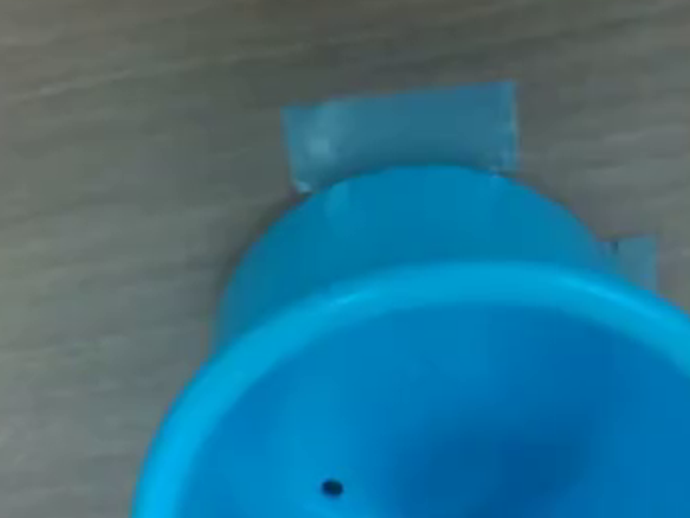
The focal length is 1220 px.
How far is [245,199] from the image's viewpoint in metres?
0.242

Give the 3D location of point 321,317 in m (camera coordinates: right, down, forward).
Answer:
(-0.003, 0.008, 0.172)

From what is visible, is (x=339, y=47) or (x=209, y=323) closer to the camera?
(x=339, y=47)

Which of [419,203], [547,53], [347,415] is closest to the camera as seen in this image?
[419,203]

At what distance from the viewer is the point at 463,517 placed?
0.262 metres

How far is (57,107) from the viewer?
23.3 centimetres

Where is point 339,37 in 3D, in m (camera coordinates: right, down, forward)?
(-0.001, -0.042, 0.230)

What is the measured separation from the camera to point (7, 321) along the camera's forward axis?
0.819 ft

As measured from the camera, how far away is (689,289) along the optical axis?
0.252m

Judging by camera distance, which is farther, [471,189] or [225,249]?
[225,249]

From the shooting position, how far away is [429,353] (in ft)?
0.822

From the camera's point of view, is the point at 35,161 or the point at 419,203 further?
the point at 35,161

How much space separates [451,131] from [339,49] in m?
0.027

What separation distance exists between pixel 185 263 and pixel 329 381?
0.126 feet

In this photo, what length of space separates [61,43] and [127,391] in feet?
0.246

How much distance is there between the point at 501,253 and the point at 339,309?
24mm

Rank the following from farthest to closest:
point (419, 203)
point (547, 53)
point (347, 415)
point (347, 415)
point (547, 53)
point (419, 203)

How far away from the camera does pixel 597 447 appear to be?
24.5 cm

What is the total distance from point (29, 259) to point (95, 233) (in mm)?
15

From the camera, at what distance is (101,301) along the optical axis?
24.9 cm

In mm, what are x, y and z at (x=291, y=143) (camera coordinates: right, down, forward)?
(-10, -23, 238)

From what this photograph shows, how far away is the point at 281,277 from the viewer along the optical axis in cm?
20.2

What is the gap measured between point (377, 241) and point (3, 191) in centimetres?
8.7
